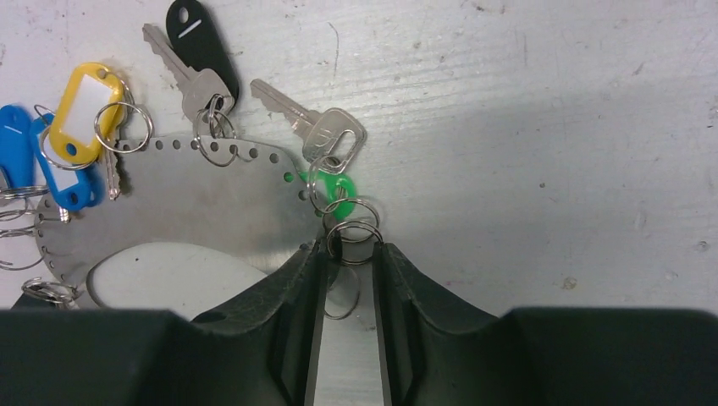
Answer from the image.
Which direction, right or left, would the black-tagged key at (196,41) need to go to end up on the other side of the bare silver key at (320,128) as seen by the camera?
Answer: Right
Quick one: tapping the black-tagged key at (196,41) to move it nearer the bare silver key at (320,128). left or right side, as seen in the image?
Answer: Left
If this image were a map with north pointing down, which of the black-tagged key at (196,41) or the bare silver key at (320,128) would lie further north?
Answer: The bare silver key
